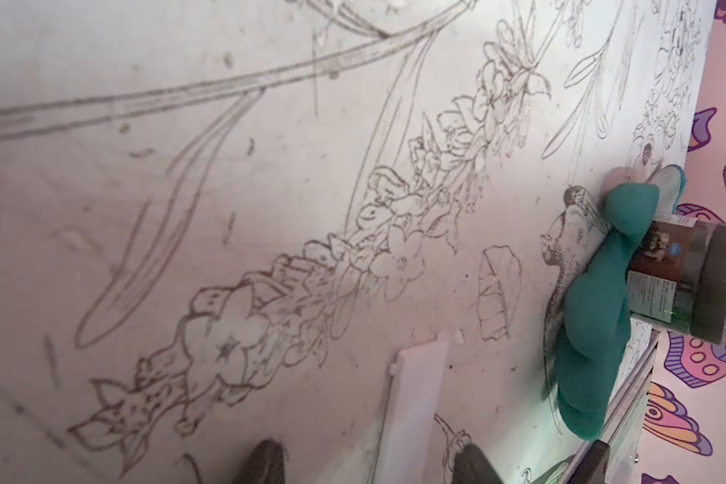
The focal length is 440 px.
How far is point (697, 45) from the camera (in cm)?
36.8
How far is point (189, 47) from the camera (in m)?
0.069
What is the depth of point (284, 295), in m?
0.093
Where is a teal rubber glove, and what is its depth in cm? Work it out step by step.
Position in the image: (592, 341)
Edge pixels: (572, 432), (626, 183)
Span in pixels = √((626 − 572)² + (432 − 183)²) = 255 px
True span ≈ 12.7 cm
Depth = focal length × true span / span in pixels = 440 × 12.7 / 255 = 21.9 cm
